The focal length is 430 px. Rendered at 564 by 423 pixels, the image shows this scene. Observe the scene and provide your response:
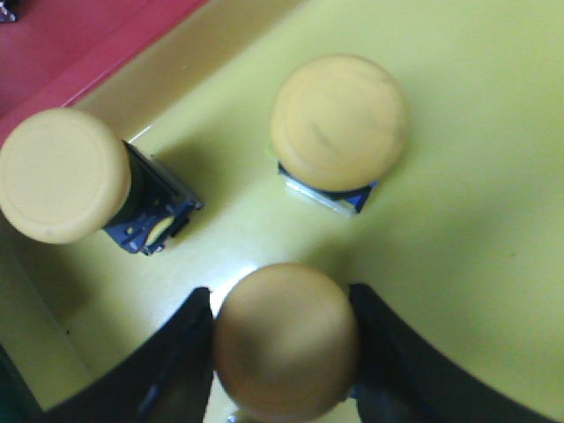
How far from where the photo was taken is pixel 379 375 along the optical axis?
87 millimetres

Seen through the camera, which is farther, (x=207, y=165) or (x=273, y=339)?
(x=207, y=165)

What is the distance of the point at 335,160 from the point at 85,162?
0.226 ft

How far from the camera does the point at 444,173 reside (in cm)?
18.8

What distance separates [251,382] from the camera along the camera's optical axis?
0.313 feet

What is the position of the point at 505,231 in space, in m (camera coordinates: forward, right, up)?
(0.182, 0.094, -0.012)

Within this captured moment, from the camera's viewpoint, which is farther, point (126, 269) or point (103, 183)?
point (126, 269)

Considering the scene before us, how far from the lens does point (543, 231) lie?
0.180 meters

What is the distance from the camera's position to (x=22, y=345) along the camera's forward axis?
15.4 centimetres

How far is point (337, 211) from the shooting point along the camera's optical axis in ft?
0.621

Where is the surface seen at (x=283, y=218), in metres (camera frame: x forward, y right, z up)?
(0.192, 0.002, -0.007)

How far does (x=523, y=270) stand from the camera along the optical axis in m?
0.179

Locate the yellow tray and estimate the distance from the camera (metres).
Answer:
[467, 229], 0.183 metres

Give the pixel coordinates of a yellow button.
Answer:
[286, 342]

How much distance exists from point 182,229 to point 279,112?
9.4cm

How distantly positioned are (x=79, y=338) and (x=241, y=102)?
0.127 meters

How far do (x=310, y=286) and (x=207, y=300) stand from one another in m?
0.025

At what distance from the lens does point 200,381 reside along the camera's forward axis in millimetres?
94

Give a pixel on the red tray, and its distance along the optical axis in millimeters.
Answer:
[80,45], 212 millimeters

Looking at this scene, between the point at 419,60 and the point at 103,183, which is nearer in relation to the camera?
the point at 103,183
